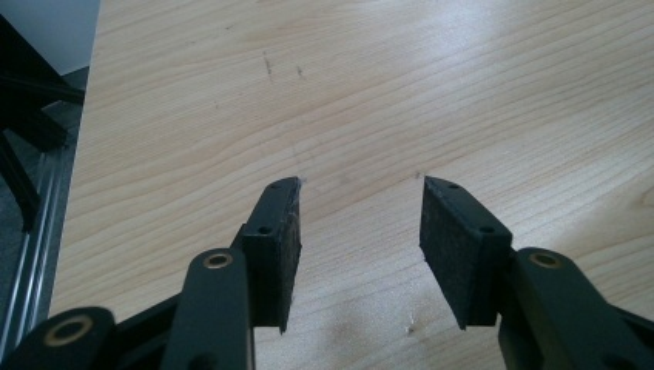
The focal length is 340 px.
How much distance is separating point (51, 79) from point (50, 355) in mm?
1371

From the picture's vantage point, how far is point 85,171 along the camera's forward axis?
22.1cm

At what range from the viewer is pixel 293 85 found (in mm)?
230

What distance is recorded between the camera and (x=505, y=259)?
72 mm

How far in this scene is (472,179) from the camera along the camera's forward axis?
0.548ft

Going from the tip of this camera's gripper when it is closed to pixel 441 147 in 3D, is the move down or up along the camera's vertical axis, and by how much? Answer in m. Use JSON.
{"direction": "up", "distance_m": 0.026}

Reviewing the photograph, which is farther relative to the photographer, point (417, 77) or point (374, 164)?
point (417, 77)

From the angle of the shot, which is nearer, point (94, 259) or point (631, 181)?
point (631, 181)

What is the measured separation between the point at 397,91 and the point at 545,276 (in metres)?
0.165

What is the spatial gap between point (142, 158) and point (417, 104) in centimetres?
17.9

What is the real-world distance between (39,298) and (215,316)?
1298mm

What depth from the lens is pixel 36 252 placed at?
1079 millimetres

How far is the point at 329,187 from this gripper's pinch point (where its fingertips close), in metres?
0.068

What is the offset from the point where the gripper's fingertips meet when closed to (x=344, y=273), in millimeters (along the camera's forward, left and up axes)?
(40, 2, -35)

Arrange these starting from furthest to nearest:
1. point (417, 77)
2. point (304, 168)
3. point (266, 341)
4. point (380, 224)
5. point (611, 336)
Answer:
point (417, 77) → point (304, 168) → point (380, 224) → point (266, 341) → point (611, 336)

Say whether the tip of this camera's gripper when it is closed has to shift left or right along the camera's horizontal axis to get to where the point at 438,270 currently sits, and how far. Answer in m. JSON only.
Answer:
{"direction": "right", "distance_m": 0.022}

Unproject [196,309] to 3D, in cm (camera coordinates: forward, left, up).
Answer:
(5.7, 2.2, -2.2)

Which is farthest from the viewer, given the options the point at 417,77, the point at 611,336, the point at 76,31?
the point at 76,31

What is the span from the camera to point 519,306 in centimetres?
6.6

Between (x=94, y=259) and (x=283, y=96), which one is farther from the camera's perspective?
(x=283, y=96)

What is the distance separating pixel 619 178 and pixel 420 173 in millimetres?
89

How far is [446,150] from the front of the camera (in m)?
0.179

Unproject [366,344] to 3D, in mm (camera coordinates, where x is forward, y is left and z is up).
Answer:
(135, -16, -65)

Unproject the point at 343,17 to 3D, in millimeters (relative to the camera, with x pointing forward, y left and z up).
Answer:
(264, -14, 132)

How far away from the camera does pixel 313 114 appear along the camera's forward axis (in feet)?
0.694

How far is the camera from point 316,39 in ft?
0.834

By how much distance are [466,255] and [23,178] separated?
58.15 inches
